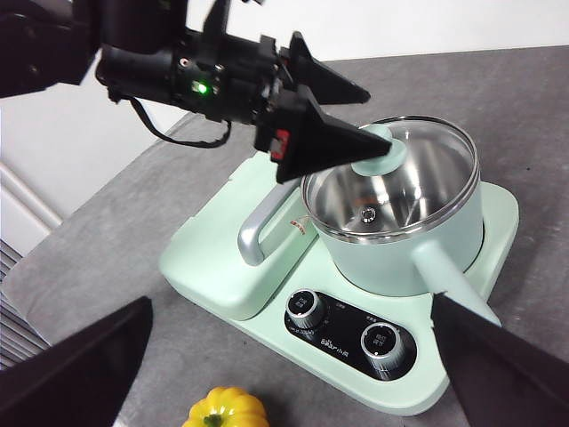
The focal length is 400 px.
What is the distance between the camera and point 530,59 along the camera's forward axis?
2.074 ft

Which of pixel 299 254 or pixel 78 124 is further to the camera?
pixel 78 124

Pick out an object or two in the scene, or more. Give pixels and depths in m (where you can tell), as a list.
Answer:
- lid [418, 173]
- grey table [116, 258]: 0.689 m

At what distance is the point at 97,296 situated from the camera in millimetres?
636

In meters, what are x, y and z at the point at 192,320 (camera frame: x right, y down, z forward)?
(-0.130, 0.142, 0.525)

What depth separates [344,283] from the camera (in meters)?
0.407

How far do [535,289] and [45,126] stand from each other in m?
1.524

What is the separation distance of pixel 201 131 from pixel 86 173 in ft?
2.729

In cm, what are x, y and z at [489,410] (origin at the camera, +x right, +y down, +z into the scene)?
(4.6, 4.6, 9.3)

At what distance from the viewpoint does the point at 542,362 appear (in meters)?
0.081

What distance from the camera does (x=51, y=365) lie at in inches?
3.24

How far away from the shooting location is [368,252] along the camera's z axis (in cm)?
33.3

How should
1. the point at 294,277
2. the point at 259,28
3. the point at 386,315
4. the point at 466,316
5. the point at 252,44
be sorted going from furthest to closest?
the point at 259,28
the point at 294,277
the point at 386,315
the point at 252,44
the point at 466,316

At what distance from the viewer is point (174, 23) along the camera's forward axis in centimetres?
27.4

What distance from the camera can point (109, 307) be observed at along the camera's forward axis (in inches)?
23.89

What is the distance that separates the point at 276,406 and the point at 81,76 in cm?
34.0

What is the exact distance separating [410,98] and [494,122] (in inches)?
6.45

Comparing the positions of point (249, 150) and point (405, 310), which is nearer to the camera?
point (405, 310)
